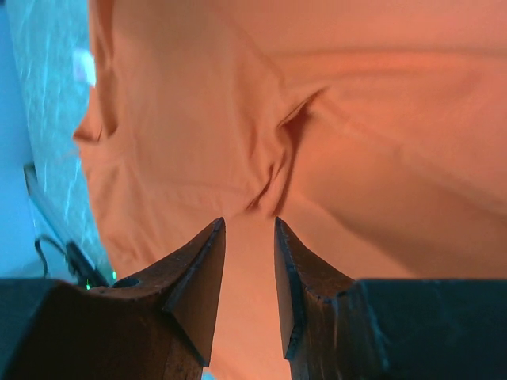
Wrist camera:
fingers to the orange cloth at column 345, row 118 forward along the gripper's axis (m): 0.034
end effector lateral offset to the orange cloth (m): 0.044 to the right
